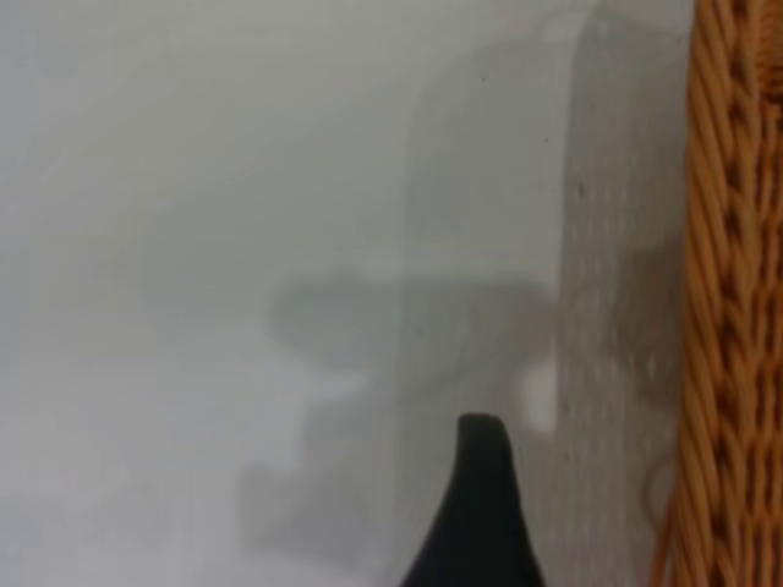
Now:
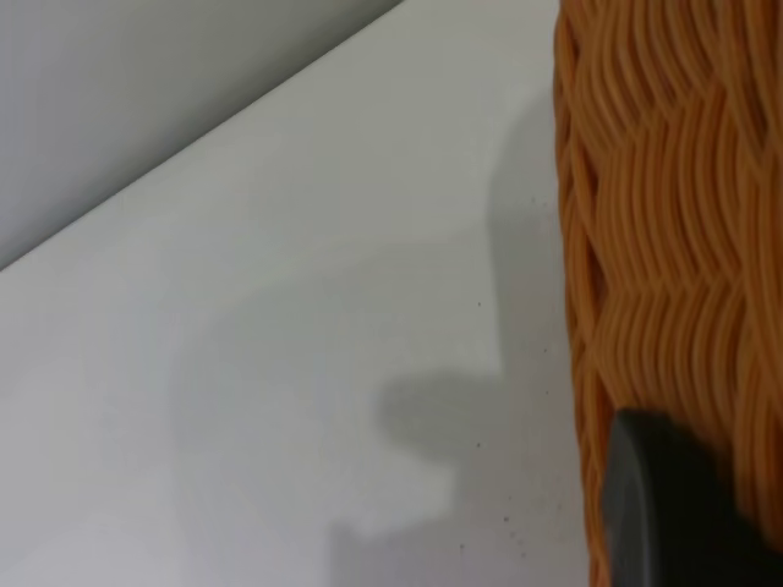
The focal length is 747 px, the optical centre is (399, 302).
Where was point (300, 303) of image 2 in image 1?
[282, 40]
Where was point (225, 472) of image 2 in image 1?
[173, 212]
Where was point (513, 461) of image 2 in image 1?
[493, 246]
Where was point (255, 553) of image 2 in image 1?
[197, 301]
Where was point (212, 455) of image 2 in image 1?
[160, 191]
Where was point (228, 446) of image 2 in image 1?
[179, 184]
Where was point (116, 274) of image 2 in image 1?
out of view
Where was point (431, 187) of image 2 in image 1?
out of view
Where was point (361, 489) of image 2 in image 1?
[324, 252]
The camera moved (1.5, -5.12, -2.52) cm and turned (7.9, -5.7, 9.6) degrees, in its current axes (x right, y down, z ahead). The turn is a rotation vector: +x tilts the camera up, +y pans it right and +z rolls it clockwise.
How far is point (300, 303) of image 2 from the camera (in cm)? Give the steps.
Match in image 1: (282, 40)
Lens distortion: small
Corrected for the turn = (282, 40) rotated by (-7.9, 5.7, -9.6) degrees = (328, 169)
Disparity in y = 169 - 303 = -134 px
Pixels from centre = 169 - 302 = -133 px
Depth = (focal length * move down - pixels from centre * move ahead) / disparity = (747 * (-5.12) - (-133) * (-2.52)) / (-134) = (-3824.64 - 335.16) / (-134) = -4159.8 / (-134) = 31.0 cm
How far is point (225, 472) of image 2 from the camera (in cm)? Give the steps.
Match in image 1: (173, 212)
Lens distortion: small
Corrected for the turn = (173, 212) rotated by (-7.9, 5.7, -9.6) degrees = (250, 348)
Disparity in y = 348 - 472 = -124 px
Pixels from centre = 348 - 302 = 46 px
Depth = (focal length * move down - pixels from centre * move ahead) / disparity = (747 * (-5.12) - 46 * (-2.52)) / (-124) = (-3824.64 - (-115.92)) / (-124) = -3708.72 / (-124) = 29.9 cm
